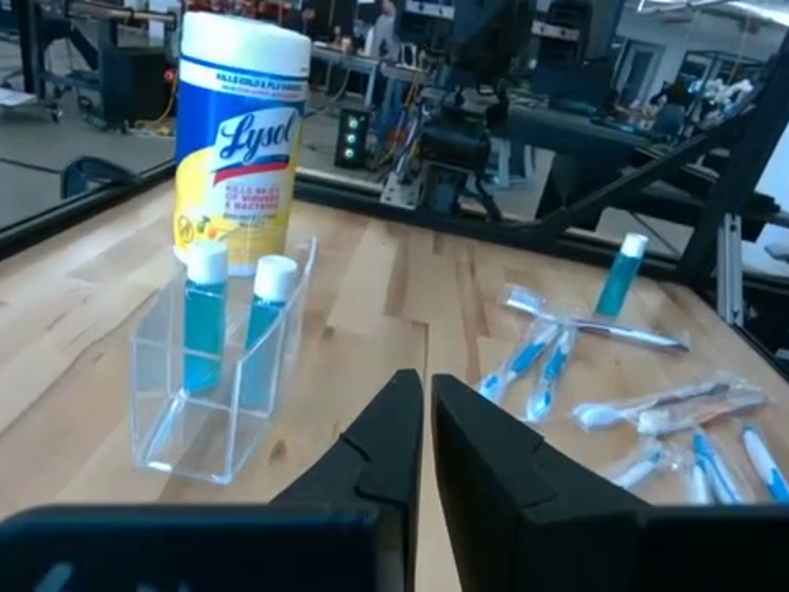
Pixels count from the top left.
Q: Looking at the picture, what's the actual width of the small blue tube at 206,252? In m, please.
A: 0.024
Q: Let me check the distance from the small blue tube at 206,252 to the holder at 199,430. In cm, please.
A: 10.5
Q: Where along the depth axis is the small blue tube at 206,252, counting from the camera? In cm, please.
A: 31.5
